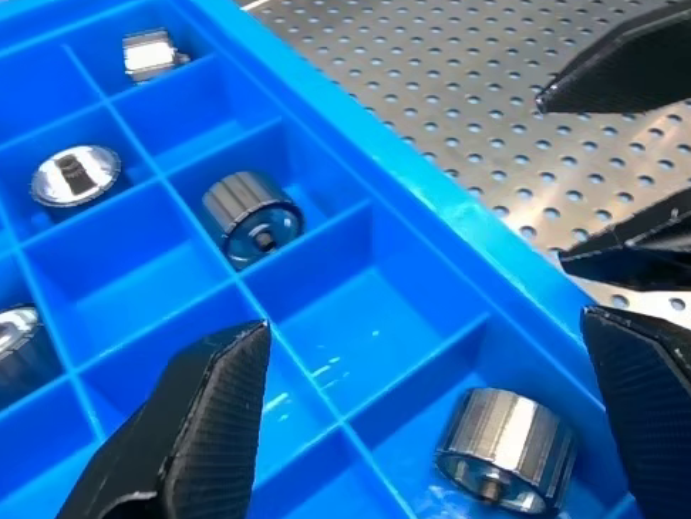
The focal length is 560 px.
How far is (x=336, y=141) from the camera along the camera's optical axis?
7.38 inches

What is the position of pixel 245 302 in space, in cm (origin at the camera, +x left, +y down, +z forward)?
(3.0, 1.3, 17.2)

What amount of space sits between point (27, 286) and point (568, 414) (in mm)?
175

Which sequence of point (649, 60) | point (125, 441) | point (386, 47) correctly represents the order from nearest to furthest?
point (125, 441), point (649, 60), point (386, 47)

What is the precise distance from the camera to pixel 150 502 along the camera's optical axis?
61mm

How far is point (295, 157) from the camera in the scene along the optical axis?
22.6cm

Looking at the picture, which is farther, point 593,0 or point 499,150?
point 593,0

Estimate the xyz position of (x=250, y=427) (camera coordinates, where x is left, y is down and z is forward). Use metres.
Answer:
(0.016, 0.028, 0.094)

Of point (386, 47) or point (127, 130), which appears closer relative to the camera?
point (127, 130)

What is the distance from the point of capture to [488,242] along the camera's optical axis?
149mm

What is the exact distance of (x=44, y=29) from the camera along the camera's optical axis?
0.249m

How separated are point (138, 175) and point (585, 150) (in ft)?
0.649

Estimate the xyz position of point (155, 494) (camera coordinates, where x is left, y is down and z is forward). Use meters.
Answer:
(0.020, 0.025, 0.061)

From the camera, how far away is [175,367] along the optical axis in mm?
83

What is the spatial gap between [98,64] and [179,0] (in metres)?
0.049

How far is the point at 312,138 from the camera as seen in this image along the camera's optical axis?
201mm

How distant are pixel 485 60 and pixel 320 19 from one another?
0.355 ft

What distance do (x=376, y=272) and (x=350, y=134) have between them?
0.054m

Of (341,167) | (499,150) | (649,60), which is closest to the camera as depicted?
(649,60)

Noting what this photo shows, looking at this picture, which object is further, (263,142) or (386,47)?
(386,47)

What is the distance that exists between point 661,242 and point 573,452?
6.2cm

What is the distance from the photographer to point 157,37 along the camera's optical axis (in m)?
0.254

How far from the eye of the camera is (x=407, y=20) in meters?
0.335
